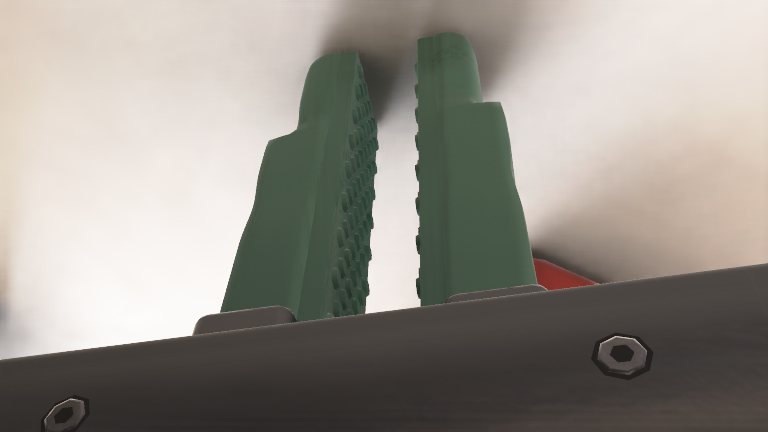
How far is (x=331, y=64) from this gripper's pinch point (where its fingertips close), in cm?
1.6

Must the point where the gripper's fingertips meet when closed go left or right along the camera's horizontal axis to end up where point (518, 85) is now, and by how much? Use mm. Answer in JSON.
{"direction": "right", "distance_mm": 25}

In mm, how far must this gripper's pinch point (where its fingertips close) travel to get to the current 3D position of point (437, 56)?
18

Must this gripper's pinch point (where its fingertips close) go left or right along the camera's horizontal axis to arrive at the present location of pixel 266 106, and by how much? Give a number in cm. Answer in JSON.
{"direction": "left", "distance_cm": 2.8}

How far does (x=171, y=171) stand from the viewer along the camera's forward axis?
167 mm

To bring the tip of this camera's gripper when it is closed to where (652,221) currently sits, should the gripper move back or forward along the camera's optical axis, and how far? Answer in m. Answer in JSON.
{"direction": "forward", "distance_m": 0.022}

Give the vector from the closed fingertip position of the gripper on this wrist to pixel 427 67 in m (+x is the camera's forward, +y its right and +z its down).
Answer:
(-0.018, 0.005, 0.000)

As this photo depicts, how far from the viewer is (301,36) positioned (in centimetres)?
14.4

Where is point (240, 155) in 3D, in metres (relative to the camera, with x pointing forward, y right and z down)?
(0.163, -0.033, -0.014)

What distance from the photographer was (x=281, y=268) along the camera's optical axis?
0.314 feet

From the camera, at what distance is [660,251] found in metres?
0.179

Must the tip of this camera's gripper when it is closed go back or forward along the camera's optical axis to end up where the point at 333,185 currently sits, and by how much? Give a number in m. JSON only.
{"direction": "back", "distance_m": 0.041}

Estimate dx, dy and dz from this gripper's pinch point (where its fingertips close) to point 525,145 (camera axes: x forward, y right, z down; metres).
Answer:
(0.009, 0.029, 0.012)

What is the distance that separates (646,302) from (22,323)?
18.9 centimetres

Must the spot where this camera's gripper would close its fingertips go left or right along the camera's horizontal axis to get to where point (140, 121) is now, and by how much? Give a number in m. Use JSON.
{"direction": "left", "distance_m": 0.056}

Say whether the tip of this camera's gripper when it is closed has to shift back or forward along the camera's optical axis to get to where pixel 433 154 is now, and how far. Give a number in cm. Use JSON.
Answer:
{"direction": "back", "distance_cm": 4.0}

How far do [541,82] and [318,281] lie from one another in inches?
3.07

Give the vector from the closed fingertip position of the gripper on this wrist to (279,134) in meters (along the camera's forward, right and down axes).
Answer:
(0.009, -0.026, 0.009)

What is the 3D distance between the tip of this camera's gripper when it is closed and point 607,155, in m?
0.050
